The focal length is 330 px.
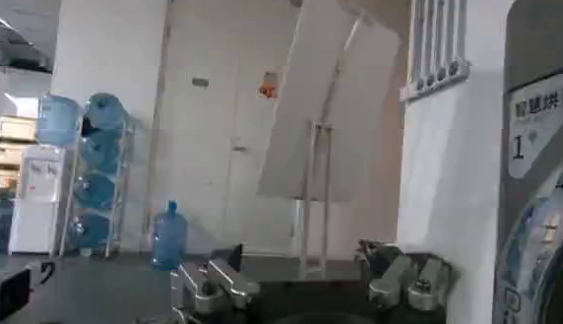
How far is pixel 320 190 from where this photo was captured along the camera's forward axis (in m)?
1.780

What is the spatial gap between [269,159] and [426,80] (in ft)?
4.365

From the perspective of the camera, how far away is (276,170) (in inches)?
64.93

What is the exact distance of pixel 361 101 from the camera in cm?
182.7

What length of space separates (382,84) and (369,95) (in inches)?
4.39

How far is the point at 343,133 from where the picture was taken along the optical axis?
1.803 meters

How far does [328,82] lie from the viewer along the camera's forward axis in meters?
1.699

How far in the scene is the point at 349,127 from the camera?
1817 millimetres

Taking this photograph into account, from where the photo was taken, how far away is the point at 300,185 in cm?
173.7

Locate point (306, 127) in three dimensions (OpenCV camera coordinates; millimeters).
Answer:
(131, -176, 1689)

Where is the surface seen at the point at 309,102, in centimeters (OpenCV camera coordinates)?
(14.4, -29.8, 166.6)

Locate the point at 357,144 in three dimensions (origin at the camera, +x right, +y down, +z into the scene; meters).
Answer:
(0.439, -0.100, 1.867)

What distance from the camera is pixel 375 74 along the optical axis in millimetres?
1837

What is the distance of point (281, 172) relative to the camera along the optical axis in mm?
1667
